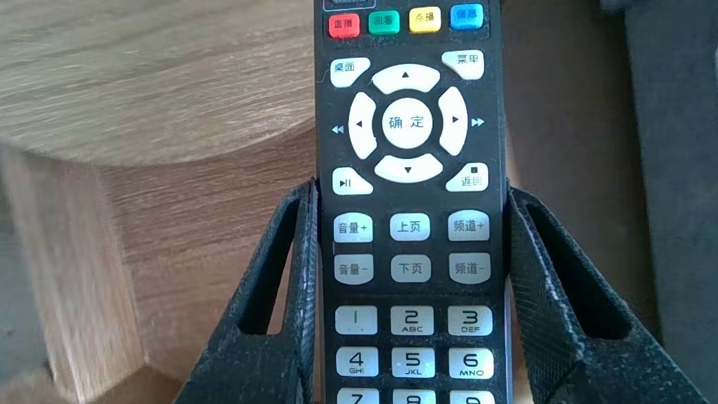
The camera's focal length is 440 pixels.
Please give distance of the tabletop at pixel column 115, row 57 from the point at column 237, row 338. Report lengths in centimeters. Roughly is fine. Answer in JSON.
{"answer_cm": 20}

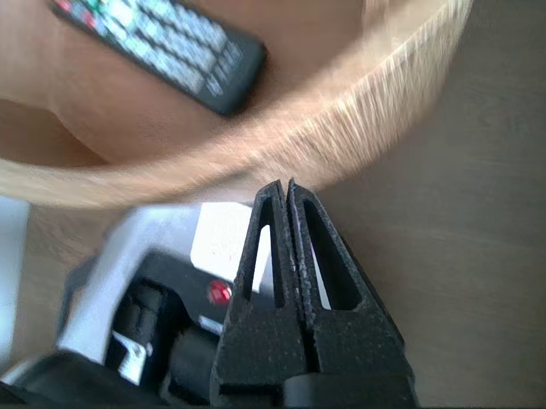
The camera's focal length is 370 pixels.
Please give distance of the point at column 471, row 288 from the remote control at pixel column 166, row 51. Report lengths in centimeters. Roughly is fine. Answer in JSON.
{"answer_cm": 60}

